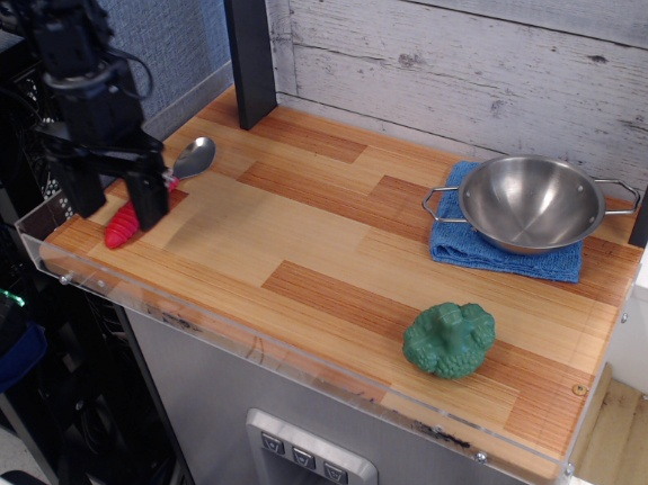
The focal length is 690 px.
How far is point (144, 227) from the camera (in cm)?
48.4
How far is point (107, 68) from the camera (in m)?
0.440
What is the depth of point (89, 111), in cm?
43.8
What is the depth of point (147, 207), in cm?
46.9
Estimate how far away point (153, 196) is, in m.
0.483
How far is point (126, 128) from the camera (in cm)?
46.9
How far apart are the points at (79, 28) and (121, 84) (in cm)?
5.0
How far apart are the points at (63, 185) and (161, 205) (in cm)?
7.0
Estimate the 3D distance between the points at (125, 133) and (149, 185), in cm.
4.0
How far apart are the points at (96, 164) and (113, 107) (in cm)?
4.6
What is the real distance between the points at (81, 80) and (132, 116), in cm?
5.0
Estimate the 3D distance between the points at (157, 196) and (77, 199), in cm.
6.2
